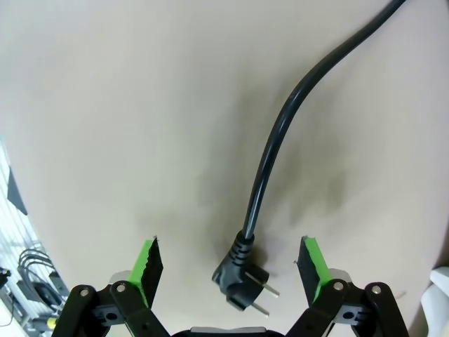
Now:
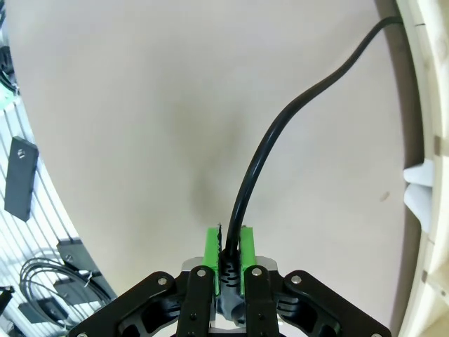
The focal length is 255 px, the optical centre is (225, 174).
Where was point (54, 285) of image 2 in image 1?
[49, 276]
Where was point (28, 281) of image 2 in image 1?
[25, 267]
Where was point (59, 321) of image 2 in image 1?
[52, 305]
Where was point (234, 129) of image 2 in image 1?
[221, 209]
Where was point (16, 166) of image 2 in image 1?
hidden
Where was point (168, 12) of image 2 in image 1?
[145, 34]
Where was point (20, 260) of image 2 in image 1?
[21, 245]
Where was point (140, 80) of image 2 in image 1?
[107, 127]
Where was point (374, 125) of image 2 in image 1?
[414, 221]
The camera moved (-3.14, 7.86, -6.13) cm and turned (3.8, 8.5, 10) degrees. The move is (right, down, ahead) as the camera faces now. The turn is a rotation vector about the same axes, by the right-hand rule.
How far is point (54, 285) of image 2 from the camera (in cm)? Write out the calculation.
In image 1: (49, 276)
Lens distortion: too large to triangulate
Estimated depth ≈ 41.1 cm
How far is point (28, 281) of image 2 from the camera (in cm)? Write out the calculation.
In image 1: (25, 267)
Lens distortion: too large to triangulate
Estimated depth ≈ 38.0 cm
